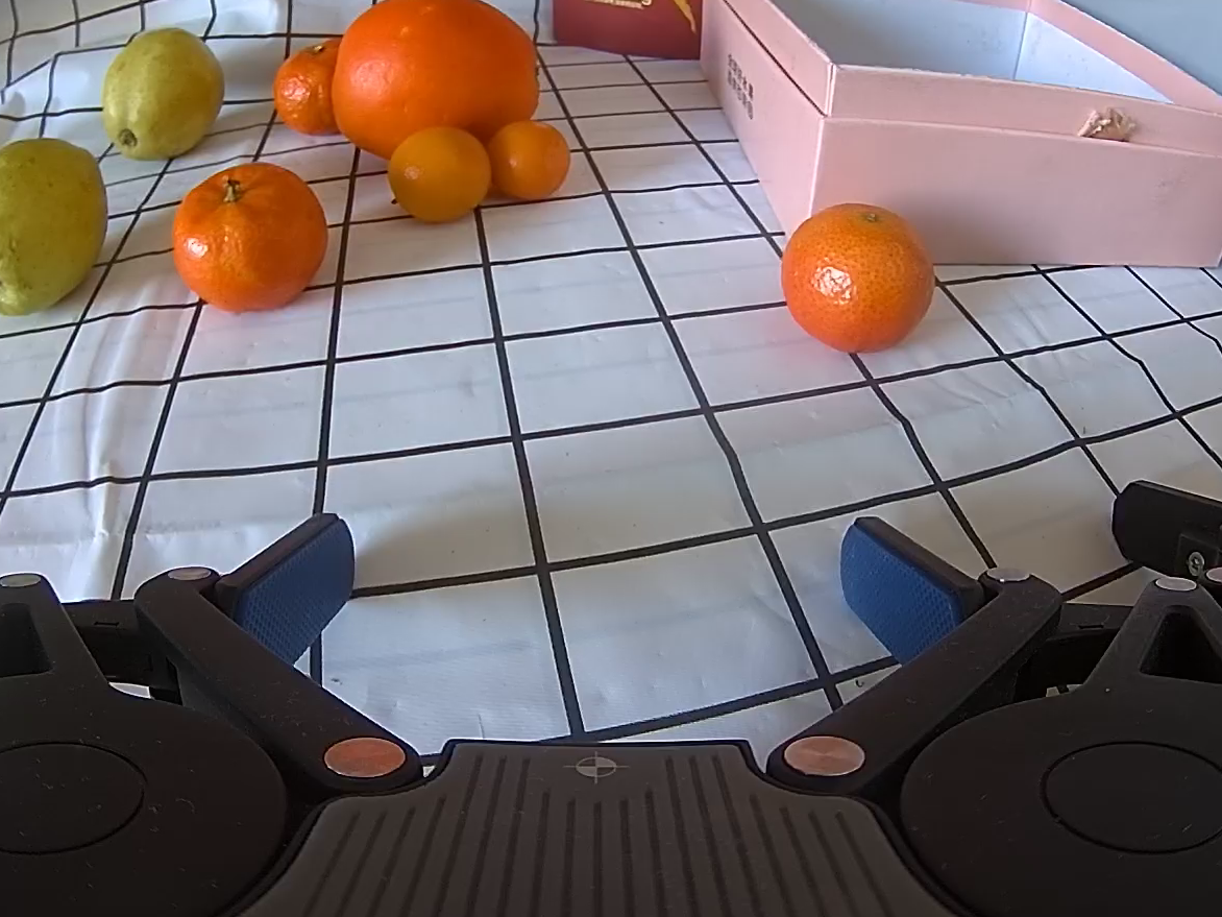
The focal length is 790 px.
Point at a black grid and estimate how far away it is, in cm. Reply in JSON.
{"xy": [570, 424], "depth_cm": 18.9}
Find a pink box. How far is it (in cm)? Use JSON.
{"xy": [942, 98], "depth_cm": 20.9}
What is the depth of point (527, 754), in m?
0.061
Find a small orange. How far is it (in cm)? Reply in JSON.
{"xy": [854, 268], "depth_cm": 19.0}
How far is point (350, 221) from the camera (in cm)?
26.9
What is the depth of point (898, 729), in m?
0.063
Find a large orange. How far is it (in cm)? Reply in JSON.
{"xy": [432, 55], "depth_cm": 25.5}
